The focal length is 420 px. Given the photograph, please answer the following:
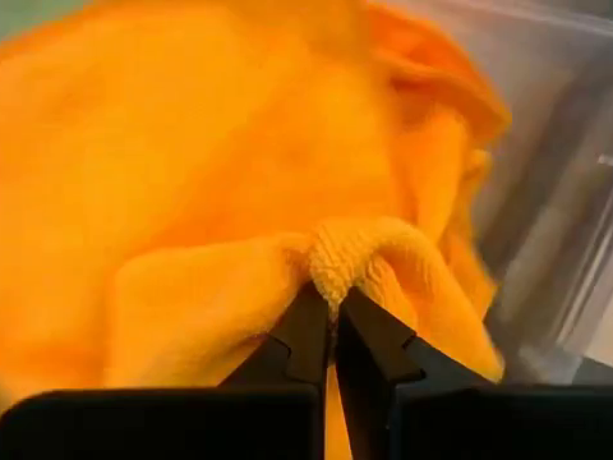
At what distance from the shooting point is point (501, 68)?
27.3cm

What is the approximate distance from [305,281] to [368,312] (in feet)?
0.078

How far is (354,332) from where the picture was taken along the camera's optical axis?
0.080 meters

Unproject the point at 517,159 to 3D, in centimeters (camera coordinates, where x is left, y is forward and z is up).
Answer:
(-14.7, 29.0, 4.9)

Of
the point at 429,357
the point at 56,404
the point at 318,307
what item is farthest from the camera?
the point at 318,307

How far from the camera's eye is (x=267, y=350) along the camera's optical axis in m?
0.069

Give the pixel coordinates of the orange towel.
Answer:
[350, 256]

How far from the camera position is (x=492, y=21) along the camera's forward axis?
0.265 metres

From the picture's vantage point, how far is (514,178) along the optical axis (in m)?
0.294

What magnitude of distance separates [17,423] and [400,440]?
0.045 meters

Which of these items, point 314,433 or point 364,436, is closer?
point 314,433

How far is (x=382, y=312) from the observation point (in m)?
0.087

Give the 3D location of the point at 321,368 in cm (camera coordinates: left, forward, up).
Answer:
(-0.2, 6.5, -2.2)

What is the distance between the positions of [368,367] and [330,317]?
18mm

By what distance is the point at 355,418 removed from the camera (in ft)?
0.266

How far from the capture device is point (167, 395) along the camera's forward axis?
3.4 cm

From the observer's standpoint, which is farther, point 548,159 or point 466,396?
point 548,159

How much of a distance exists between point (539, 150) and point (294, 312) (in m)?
0.267
